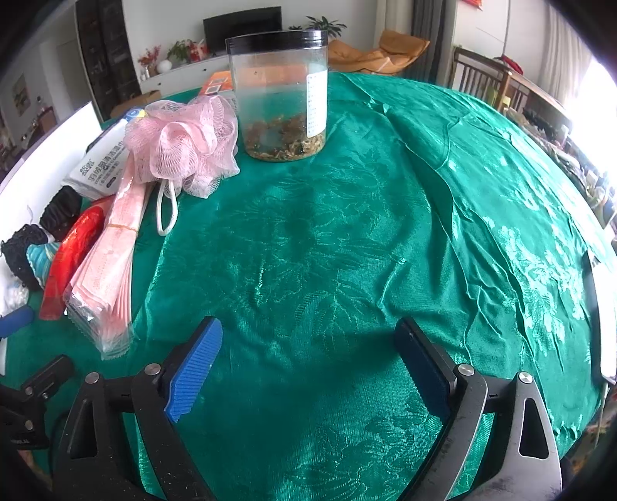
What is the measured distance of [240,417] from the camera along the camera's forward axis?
0.089m

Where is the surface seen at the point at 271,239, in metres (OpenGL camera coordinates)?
(-0.021, 0.010, -0.148)

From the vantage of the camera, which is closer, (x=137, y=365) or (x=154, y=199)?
(x=137, y=365)

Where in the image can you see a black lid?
[277,42]

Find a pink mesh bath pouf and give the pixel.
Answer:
(181, 147)

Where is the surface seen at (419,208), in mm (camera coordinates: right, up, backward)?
(84, 35, -160)

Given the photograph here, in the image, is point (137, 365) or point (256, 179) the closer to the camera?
point (137, 365)

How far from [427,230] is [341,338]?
96mm

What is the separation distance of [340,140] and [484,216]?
155 millimetres

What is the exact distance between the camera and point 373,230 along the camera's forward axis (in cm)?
15.0

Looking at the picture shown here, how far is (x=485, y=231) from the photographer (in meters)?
0.148

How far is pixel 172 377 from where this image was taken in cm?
6.4

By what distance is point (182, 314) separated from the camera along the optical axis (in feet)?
0.393

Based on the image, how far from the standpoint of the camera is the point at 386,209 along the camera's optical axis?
0.161 m

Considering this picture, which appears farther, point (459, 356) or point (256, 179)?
point (256, 179)

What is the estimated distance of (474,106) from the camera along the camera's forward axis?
371mm

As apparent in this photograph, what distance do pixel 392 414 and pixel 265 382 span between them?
0.062m

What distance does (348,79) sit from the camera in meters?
0.386

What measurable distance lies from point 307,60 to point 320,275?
15.6 cm
